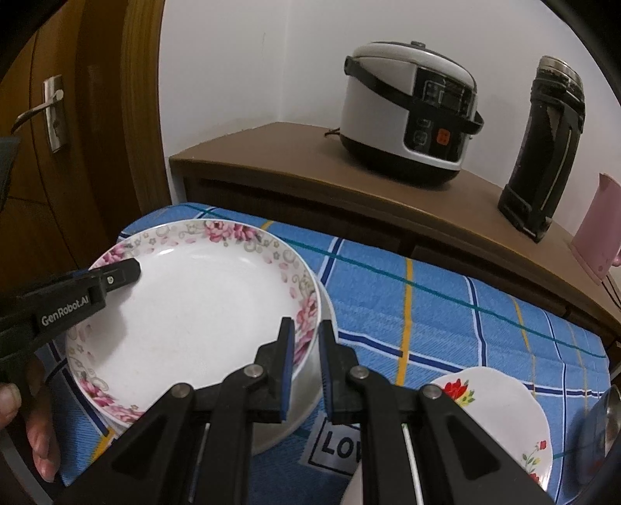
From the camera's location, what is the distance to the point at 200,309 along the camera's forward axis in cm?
15.8

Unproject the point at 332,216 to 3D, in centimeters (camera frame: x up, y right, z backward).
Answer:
(6.1, 3.5, -28.3)

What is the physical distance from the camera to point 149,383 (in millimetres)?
113

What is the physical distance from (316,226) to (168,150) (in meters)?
0.26

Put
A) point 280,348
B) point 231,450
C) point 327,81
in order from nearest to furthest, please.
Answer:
1. point 231,450
2. point 280,348
3. point 327,81

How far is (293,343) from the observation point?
10.3 centimetres

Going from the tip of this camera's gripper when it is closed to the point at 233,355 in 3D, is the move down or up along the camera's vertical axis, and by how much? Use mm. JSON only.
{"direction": "down", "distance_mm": 19}

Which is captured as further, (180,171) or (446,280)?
(180,171)

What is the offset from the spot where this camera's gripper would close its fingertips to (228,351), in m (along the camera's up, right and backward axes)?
(-0.018, -0.048, -0.009)

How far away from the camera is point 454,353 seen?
15.6 centimetres

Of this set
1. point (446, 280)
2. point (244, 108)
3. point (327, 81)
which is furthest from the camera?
point (327, 81)

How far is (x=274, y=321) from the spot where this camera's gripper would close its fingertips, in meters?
0.03

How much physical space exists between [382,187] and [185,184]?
0.30 meters

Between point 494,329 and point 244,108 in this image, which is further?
point 244,108

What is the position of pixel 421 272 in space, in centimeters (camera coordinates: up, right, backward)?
(-0.7, 12.2, -22.4)

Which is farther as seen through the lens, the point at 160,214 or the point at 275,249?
the point at 160,214

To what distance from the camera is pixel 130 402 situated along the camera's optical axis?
0.316 feet

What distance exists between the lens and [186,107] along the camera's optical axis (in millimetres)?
287

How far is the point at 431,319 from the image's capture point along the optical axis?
0.591 ft

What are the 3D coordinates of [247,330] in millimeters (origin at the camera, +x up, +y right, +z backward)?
(-42, -36, -149)

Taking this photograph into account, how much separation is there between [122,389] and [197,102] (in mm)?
411

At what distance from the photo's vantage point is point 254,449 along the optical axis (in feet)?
0.32

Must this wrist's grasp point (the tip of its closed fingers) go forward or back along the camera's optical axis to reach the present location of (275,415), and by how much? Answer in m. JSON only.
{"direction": "back", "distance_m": 0.066}

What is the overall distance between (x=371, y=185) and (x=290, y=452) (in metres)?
0.28

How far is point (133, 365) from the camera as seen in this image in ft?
0.39

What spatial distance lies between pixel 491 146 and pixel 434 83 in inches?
16.15

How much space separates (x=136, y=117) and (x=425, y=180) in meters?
0.41
